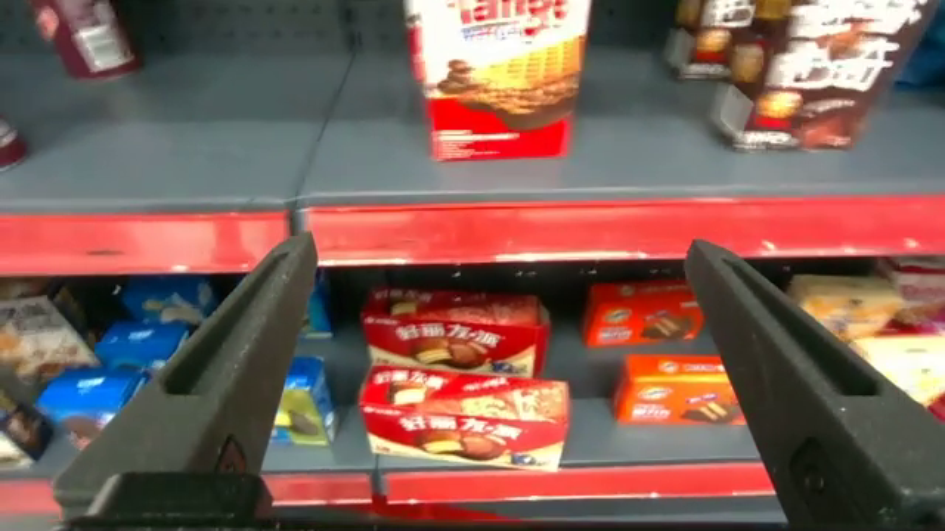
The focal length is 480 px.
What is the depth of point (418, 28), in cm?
30.4
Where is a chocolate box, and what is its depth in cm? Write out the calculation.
Position in the image: (474, 332)
Endpoints: (364, 326), (547, 336)
Size in pixels = sqrt((547 - 364)^2 + (336 - 326)^2) = 183 px
Actual size: about 24.3 cm
Depth = focal length * actual size / size in pixels = 480 * 24.3 / 183 = 63.7 cm
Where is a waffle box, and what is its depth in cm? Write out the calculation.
Position in the image: (477, 419)
Endpoints: (361, 408), (566, 427)
Size in pixels = sqrt((566 - 361)^2 + (427 - 408)^2) = 206 px
Actual size: about 22.8 cm
Depth = focal length * actual size / size in pixels = 480 * 22.8 / 206 = 53.1 cm
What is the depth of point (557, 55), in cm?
32.3
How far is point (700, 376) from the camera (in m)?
0.566
